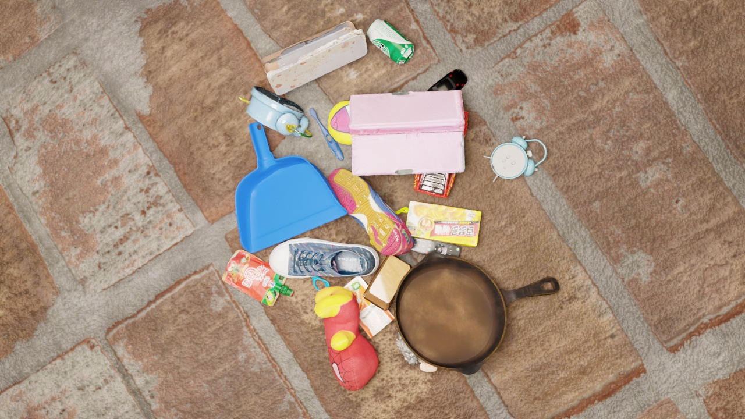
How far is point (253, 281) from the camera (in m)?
1.138
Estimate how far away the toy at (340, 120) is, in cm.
114.1
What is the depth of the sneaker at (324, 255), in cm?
110.8
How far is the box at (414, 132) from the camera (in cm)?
107.5
